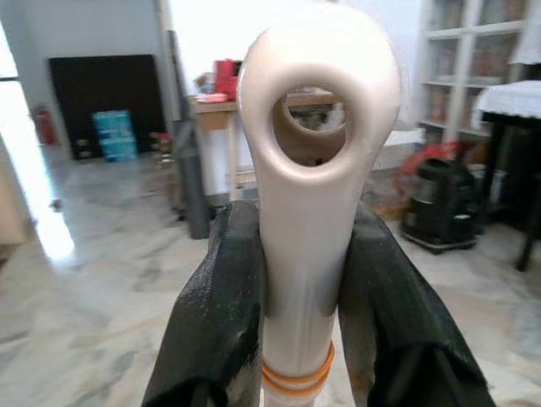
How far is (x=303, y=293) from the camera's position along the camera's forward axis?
79 millimetres

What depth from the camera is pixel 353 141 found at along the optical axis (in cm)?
6.4

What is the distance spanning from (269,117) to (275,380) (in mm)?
78

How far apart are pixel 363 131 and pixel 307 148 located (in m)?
0.01

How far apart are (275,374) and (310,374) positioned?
1.0cm

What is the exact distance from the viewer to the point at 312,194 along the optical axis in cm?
6.4

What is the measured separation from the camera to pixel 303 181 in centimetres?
6.3

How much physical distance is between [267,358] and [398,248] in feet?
0.16

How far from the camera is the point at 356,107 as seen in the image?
0.205ft

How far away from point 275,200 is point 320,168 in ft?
0.04

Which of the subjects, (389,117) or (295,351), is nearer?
(389,117)

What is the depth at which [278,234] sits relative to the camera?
0.07 meters

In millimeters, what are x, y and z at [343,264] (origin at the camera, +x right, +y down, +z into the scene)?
(17, 14, 79)

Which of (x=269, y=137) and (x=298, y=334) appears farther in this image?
(x=298, y=334)

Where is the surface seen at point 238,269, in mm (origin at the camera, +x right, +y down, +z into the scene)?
(-6, 13, 68)

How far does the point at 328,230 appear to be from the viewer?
2.72 inches

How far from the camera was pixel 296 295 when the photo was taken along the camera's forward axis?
0.261 ft

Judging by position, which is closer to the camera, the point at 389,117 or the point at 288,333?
the point at 389,117

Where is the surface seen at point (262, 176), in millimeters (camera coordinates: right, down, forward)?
(-1, -5, 66)

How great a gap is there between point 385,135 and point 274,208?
0.03m

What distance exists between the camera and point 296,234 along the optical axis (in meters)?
0.07
